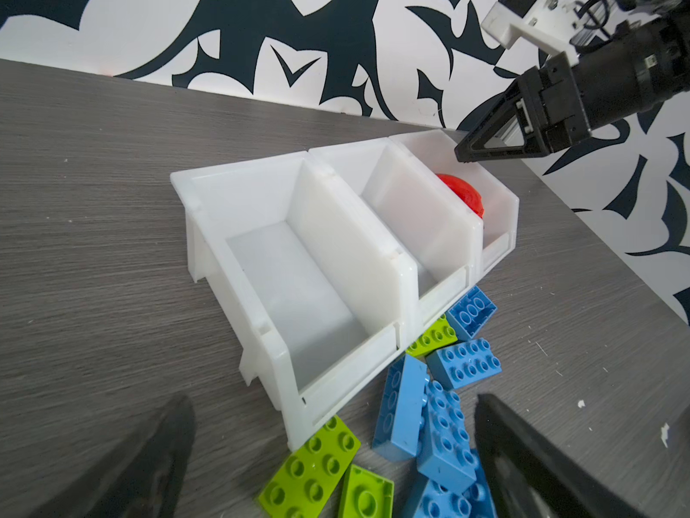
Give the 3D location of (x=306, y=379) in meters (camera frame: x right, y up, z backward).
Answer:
(-0.031, -0.088, -0.229)

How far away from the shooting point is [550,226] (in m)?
0.553

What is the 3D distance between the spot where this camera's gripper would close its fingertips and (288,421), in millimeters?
84

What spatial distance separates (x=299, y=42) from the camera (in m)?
0.444

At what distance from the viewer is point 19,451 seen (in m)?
0.150

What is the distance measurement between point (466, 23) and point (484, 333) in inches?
21.03

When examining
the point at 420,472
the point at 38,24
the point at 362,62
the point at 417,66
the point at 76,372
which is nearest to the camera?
the point at 76,372

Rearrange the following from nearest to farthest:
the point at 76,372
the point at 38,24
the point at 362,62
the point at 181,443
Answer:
the point at 181,443 < the point at 76,372 < the point at 38,24 < the point at 362,62

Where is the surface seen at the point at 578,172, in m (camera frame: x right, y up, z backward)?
(0.522, 0.184, -0.671)

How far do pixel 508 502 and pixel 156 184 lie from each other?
13.14 inches

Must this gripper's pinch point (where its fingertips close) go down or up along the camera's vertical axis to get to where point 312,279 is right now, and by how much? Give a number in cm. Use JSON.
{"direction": "up", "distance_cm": 2.8}

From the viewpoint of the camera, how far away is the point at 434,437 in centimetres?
20.3

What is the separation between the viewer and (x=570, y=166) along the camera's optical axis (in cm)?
68.1

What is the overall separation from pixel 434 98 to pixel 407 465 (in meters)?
0.642

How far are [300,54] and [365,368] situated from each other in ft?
1.524

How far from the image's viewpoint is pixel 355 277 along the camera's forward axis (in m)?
0.259

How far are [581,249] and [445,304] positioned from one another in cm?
41.7

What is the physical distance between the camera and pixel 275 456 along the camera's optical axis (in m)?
0.193

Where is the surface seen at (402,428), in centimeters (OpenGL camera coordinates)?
(3.8, -10.8, -20.4)

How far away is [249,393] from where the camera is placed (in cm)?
20.8

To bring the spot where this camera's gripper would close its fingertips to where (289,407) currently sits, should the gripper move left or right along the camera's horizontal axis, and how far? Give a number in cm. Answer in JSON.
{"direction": "left", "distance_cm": 2.6}

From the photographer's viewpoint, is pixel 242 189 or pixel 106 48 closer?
pixel 242 189

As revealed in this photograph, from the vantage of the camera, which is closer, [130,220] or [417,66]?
[130,220]

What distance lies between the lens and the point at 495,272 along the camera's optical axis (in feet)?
1.326

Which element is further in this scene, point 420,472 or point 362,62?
point 362,62

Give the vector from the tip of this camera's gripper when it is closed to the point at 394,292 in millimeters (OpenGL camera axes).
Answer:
(44, 23, -135)

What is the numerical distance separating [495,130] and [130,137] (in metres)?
0.382
